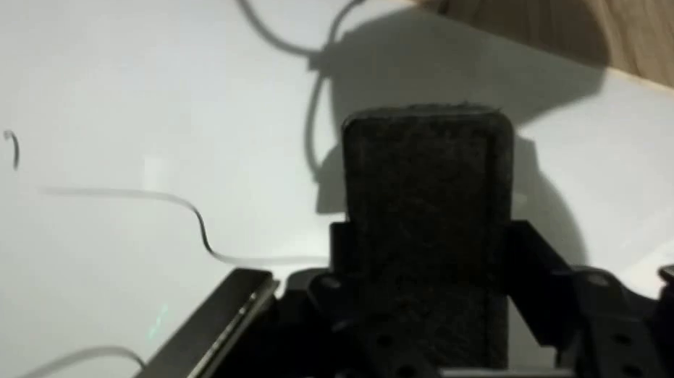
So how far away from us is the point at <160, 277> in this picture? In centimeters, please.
Roughly 31.4 cm.
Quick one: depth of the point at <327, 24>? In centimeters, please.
Roughly 54.3 cm.
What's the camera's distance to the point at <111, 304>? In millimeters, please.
Roughly 298 mm.
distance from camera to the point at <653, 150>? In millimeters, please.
Roughly 513 mm.
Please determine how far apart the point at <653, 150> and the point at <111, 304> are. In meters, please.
Roughly 0.494 m.
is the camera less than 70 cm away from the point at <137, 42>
Yep.
